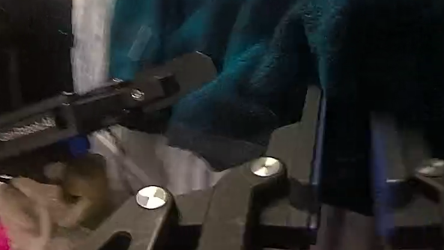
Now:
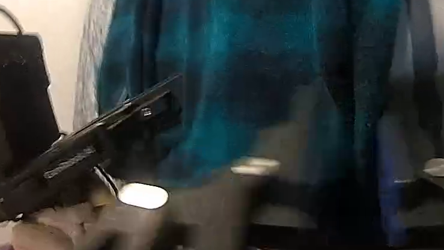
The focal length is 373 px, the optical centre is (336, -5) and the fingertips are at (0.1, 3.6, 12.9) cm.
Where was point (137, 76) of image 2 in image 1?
[160, 10]
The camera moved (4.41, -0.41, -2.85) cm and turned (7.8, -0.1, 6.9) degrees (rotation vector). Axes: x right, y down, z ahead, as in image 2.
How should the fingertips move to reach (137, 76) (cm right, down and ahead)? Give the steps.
In image 1: (160, 10)
Lens distortion: too large to triangulate
Depth by eye ≈ 28.7 cm
Right of the camera ≈ -17.4 cm
Down from the camera ≈ 7.0 cm
Offset = (right, down, depth) − fingertips = (-17.4, 7.0, 28.7) − (0.1, 3.6, 12.9) = (-17.5, 3.4, 15.8) cm
Would the fingertips close on that exact spot? no
